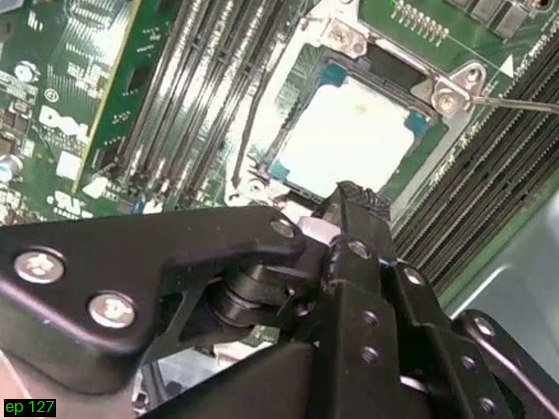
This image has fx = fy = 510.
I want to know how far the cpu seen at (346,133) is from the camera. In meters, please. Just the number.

0.197

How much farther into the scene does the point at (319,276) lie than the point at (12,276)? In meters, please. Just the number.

0.045

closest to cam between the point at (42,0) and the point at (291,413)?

point at (291,413)

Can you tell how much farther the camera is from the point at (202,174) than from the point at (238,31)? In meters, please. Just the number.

0.032

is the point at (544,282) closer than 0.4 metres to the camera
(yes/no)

yes

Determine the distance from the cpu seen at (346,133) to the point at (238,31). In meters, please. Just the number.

0.054

